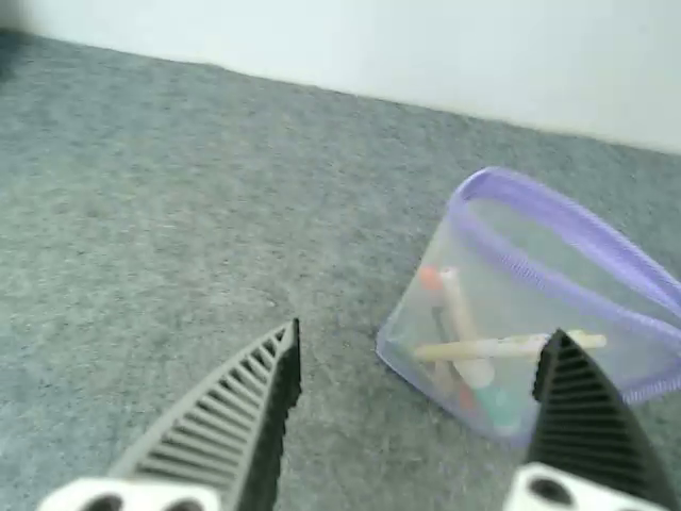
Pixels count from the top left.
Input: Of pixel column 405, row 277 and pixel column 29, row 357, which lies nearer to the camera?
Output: pixel column 29, row 357
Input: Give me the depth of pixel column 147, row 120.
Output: The depth is 17.7 inches.
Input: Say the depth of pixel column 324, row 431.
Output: 13.7 inches, roughly.
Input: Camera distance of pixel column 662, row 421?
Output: 15.9 inches.
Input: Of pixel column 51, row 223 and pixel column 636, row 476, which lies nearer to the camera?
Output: Looks like pixel column 636, row 476.
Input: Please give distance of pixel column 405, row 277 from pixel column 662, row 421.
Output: Somewhere around 9.7 inches.
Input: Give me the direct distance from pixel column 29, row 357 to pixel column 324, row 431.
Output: About 8.4 inches, straight-line.
